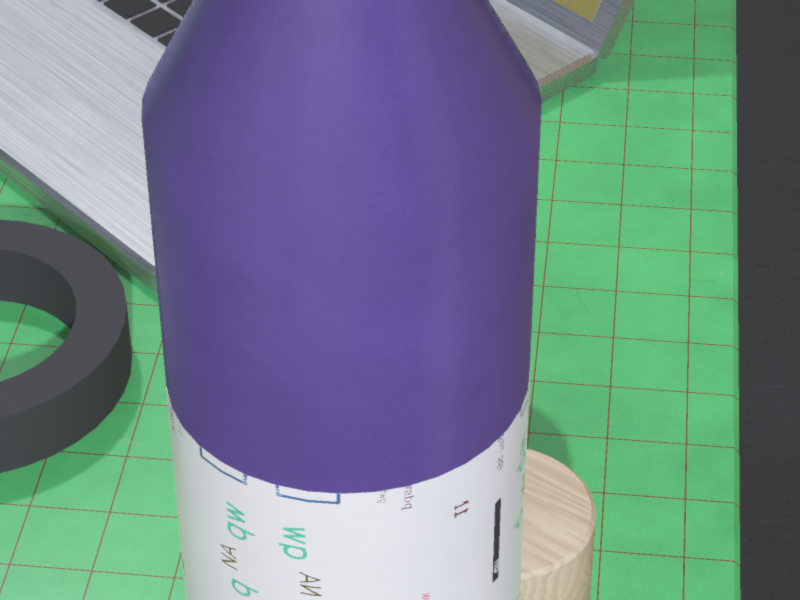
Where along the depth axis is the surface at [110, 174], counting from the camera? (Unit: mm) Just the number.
843
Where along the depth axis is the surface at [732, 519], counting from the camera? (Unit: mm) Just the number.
715
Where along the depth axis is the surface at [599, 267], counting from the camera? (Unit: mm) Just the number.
817
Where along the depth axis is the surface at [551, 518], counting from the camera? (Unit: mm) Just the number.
652
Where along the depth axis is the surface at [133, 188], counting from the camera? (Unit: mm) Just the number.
836
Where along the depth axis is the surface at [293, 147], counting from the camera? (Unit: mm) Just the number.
452
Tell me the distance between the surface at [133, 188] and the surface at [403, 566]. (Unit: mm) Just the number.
347
